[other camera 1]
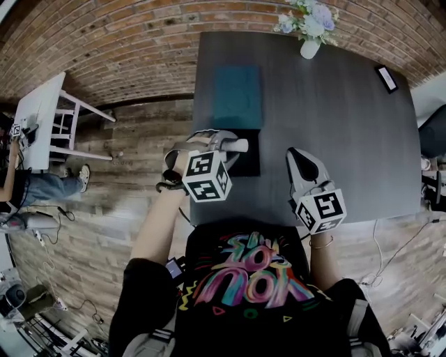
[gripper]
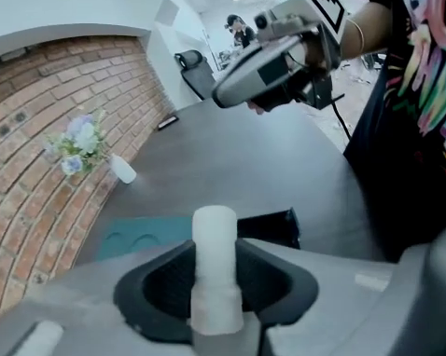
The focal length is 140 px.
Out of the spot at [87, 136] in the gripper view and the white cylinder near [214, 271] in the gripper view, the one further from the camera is the spot at [87, 136] in the gripper view.
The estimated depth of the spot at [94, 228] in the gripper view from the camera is thirty-seven centimetres.
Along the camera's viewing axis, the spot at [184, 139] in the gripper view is fifty-seven centimetres out.
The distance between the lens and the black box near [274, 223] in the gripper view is twenty-three centimetres.
